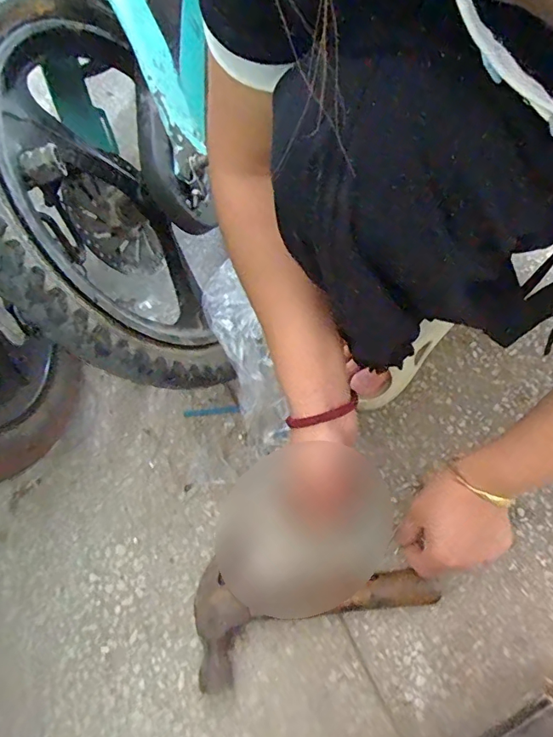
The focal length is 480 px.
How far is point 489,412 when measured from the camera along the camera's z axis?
1.762ft

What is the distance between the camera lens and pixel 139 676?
0.428m

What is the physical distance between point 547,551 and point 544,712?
0.599 ft

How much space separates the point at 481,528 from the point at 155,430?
337 mm

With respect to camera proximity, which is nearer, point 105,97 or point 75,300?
point 75,300

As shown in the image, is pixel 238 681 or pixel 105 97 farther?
pixel 105 97

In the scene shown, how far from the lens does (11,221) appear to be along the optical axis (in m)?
0.326

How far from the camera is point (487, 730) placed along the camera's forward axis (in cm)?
41.1

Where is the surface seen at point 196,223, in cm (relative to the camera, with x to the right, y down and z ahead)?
(-7.6, -13.6, 45.1)

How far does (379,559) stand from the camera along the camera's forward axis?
46.5 centimetres

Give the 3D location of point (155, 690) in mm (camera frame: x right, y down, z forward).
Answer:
(-107, 285, 424)

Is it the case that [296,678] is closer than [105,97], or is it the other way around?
[296,678]

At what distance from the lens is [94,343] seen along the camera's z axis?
35.2cm

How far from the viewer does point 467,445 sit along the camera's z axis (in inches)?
20.48

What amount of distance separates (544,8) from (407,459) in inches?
15.77

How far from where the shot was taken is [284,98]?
0.272 meters

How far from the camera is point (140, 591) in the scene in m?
0.460

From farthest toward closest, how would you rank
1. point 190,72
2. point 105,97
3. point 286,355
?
point 105,97 > point 190,72 > point 286,355

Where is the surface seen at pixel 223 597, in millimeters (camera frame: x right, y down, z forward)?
(-48, 207, 434)

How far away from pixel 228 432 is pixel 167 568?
0.483 feet

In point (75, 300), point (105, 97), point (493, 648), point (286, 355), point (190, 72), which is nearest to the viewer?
point (75, 300)

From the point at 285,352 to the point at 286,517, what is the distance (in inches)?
7.09

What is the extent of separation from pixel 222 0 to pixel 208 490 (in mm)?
408
